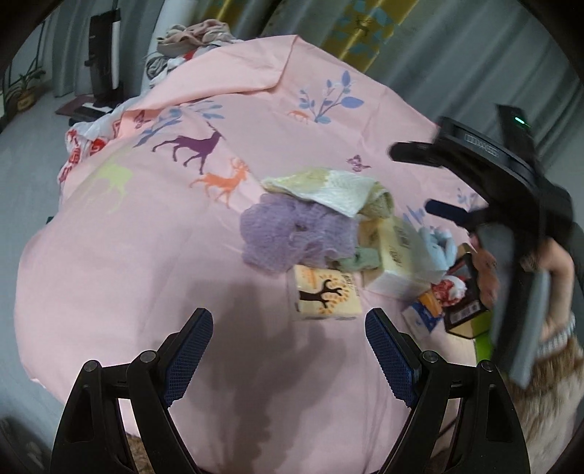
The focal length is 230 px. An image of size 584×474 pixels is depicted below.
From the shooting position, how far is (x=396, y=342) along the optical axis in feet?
0.260

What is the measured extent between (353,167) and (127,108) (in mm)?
570

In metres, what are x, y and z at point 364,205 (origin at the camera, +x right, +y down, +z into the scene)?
(0.085, -0.049, 0.241)

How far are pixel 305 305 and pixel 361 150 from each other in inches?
18.97

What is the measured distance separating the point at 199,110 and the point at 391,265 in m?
0.393

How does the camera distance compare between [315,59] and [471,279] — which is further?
[315,59]

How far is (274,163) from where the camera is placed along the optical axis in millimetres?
321

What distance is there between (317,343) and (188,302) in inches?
4.77

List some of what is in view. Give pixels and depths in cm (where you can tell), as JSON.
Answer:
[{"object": "yellow-and-white towel", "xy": [335, 190], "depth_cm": 22.7}, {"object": "pink deer-print sheet", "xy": [145, 237], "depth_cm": 17.4}, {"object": "green cloth", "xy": [359, 261], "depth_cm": 22.8}, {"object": "purple mesh pouf", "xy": [292, 237]}, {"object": "dark upright appliance", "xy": [104, 54]}, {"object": "light blue plush", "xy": [440, 252], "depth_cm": 28.4}]

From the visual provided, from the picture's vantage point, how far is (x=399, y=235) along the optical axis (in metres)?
0.269

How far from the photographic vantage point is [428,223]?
487 millimetres

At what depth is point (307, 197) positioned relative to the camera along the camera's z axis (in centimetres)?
21.9

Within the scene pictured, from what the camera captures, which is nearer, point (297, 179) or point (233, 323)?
point (233, 323)

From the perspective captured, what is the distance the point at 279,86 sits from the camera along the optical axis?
478 millimetres

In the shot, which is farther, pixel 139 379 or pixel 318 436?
pixel 318 436

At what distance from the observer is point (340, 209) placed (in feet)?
0.705

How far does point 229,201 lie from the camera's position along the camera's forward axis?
0.793ft

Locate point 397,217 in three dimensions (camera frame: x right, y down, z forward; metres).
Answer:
(0.157, -0.045, 0.297)
